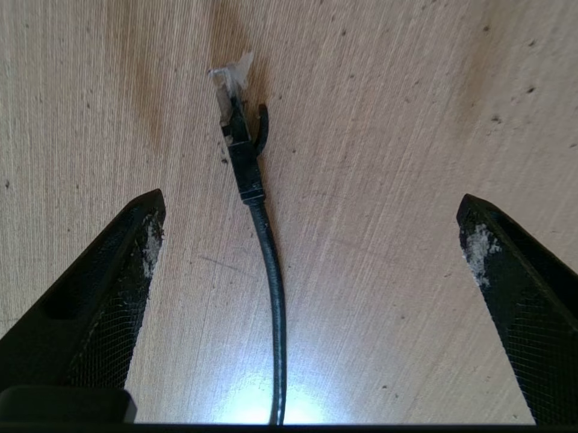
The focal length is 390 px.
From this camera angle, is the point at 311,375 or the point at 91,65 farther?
the point at 311,375

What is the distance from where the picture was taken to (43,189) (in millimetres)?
148

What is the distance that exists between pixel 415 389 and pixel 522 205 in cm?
10.8

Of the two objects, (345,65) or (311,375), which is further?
(311,375)

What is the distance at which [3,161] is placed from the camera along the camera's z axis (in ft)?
0.469

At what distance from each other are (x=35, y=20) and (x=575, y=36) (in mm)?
179

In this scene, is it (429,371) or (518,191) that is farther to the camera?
(429,371)

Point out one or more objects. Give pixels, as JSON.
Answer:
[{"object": "black ethernet cable", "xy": [269, 259]}]

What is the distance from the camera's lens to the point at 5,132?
5.46 inches

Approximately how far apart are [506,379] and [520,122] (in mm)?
133

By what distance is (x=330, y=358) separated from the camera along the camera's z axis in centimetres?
19.1

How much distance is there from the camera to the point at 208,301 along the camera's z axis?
173 millimetres

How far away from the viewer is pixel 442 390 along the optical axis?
0.669 feet

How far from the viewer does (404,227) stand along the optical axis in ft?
0.528

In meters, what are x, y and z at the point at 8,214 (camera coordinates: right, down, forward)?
(-0.112, -0.001, 0.152)

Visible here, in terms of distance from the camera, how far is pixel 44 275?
16.4cm

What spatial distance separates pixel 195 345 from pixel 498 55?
17.1 cm

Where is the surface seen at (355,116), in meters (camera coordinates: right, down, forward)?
(0.024, -0.036, 0.142)
